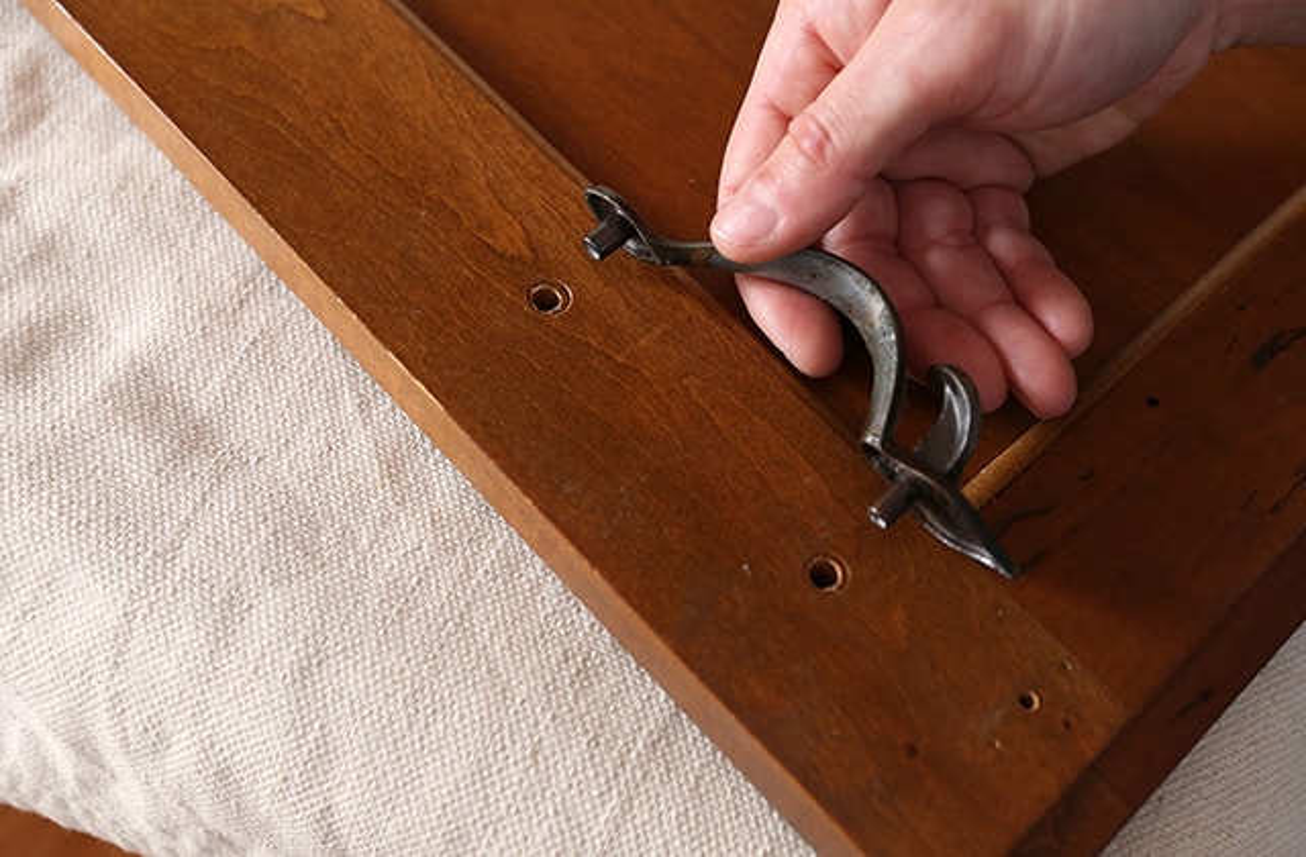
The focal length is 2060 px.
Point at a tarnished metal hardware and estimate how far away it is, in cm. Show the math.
Location: (882, 341)
Edge pixels: (596, 186), (1017, 570)
Apparent size = sqrt((1017 - 596)^2 + (570 - 186)^2) = 570 px
Physical size: about 10.8 cm
Depth = focal length * physical size / apparent size = 2060 * 10.8 / 570 = 39.0 cm
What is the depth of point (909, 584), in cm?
38.1
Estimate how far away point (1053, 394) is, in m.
0.41
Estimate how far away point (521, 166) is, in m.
0.43
